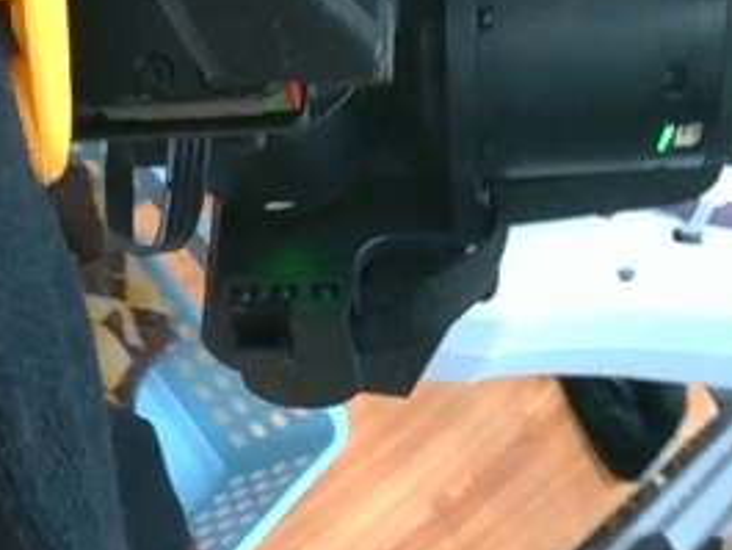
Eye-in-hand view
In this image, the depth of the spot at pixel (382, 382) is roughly 12.8 inches.
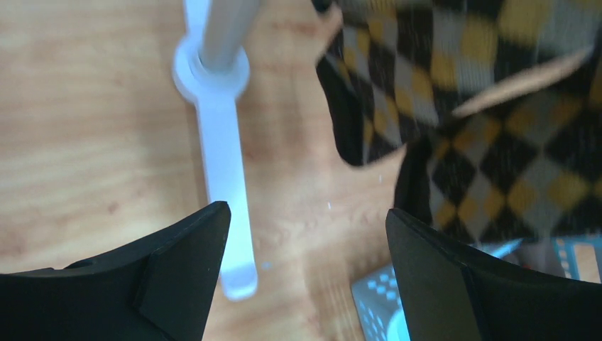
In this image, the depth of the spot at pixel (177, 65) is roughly 9.3 inches.
